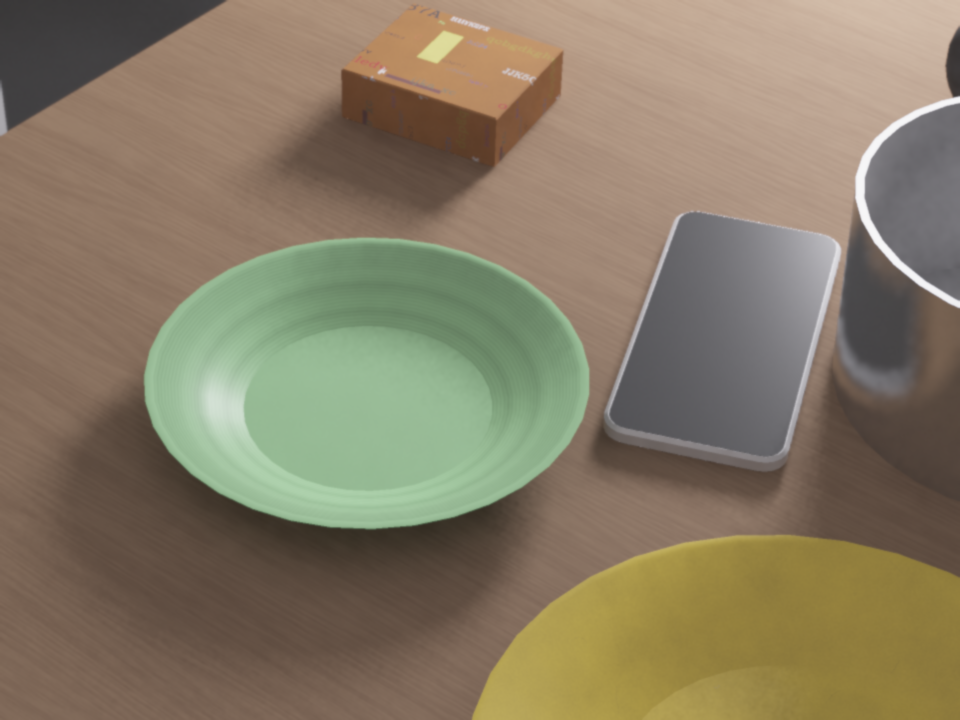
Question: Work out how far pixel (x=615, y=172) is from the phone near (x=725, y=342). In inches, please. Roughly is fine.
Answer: 6

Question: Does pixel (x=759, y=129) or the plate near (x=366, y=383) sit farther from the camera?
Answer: pixel (x=759, y=129)

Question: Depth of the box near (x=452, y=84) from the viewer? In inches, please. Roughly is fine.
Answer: 42

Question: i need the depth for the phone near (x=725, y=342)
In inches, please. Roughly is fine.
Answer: 38

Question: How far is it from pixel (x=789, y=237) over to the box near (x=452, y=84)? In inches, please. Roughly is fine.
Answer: 7

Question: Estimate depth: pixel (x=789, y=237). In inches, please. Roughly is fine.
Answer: 40

